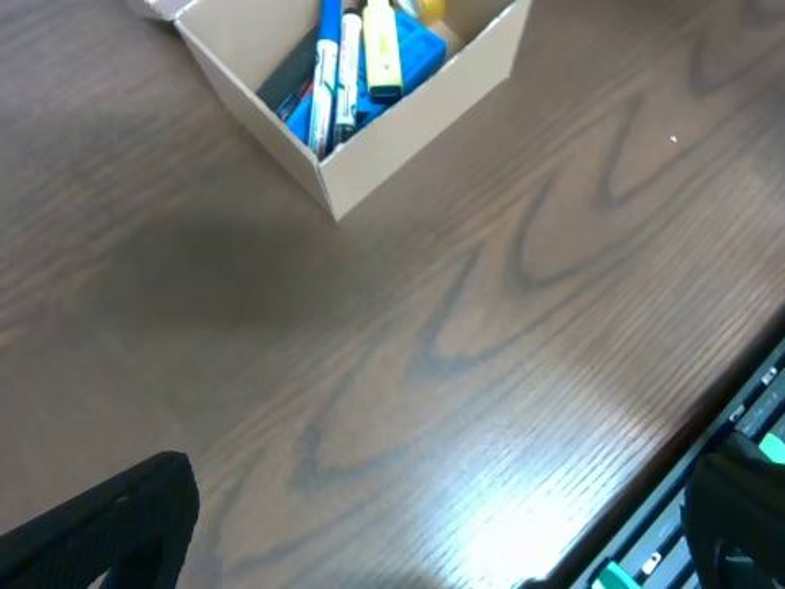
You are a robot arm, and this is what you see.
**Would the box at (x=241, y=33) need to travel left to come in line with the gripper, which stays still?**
no

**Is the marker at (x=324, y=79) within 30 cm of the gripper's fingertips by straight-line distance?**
no

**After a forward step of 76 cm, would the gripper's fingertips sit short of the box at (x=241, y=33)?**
no

